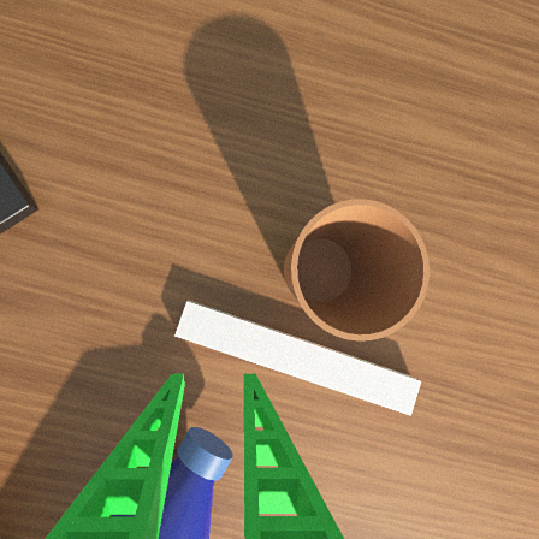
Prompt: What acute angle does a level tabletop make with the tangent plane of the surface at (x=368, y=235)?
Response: 82°

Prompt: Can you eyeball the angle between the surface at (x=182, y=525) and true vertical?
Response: 63°

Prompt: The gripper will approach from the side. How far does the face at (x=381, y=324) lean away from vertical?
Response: 9°

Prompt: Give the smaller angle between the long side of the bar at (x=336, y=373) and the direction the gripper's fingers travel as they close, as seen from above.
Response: 19°

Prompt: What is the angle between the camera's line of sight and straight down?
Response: 8°

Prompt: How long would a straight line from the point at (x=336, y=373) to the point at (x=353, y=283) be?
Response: 59 millimeters

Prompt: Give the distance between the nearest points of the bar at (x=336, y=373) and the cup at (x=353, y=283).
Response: 21 millimeters

